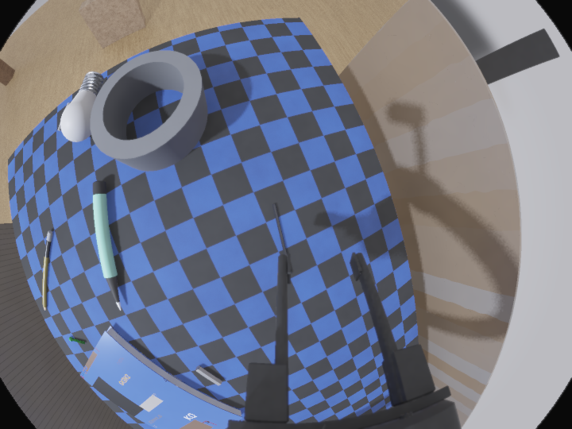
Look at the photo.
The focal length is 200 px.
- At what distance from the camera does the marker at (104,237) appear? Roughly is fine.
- 14 centimeters
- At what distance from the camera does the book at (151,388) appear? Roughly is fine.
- 14 centimeters
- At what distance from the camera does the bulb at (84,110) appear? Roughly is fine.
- 11 centimeters
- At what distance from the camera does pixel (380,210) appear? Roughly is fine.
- 22 centimeters
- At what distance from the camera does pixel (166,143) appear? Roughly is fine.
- 12 centimeters
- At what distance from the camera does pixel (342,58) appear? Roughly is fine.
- 108 centimeters
